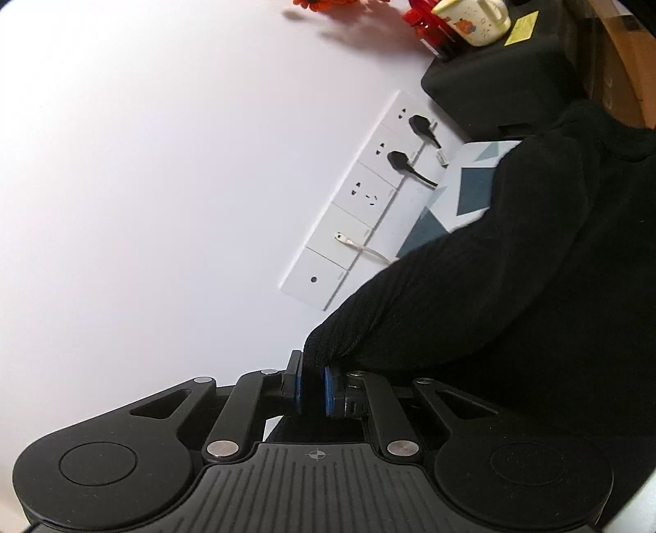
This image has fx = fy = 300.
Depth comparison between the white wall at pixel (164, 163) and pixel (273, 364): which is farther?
pixel (273, 364)
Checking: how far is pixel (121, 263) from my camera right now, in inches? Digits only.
18
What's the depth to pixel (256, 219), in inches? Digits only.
18
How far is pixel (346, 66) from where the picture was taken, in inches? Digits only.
16
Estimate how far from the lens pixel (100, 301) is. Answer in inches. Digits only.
18
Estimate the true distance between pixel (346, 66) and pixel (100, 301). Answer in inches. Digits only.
23
